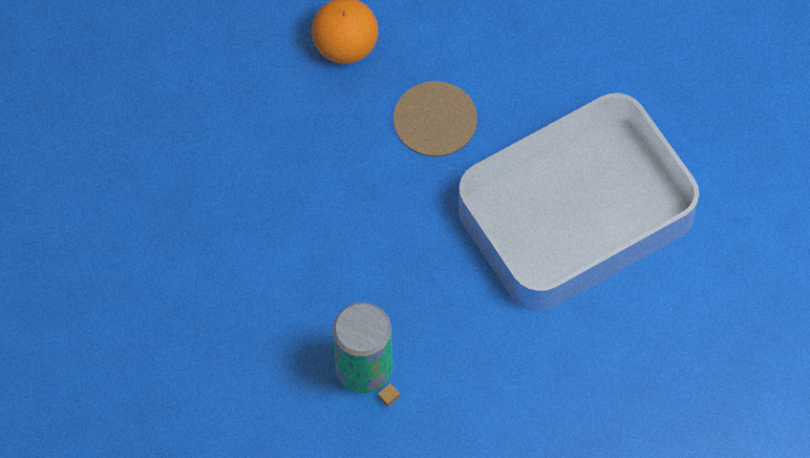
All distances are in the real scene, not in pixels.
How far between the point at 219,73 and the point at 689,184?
594 millimetres

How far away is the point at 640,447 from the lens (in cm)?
291.7

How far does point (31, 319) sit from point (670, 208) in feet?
2.523

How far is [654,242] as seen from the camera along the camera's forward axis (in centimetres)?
299.6

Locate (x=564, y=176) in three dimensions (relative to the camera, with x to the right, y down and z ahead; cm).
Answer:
(19.2, -6.4, 306.2)

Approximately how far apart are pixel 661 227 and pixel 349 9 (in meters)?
0.466

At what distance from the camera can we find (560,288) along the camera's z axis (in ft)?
9.674

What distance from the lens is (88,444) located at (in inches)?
115.09

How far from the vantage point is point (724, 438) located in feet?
9.583

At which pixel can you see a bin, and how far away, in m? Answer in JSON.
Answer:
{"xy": [577, 201], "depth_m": 3.047}

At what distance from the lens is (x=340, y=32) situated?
3.072 metres

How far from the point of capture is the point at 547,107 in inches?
122.27

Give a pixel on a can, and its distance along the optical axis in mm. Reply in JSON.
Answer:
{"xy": [363, 347], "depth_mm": 2840}

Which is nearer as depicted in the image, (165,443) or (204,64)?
(165,443)

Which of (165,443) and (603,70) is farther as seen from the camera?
(603,70)

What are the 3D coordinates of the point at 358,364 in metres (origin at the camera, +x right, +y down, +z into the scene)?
(-0.052, 0.152, 2.862)

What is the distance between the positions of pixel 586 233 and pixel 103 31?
2.138 feet

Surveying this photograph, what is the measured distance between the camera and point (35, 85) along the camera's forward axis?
3124 millimetres
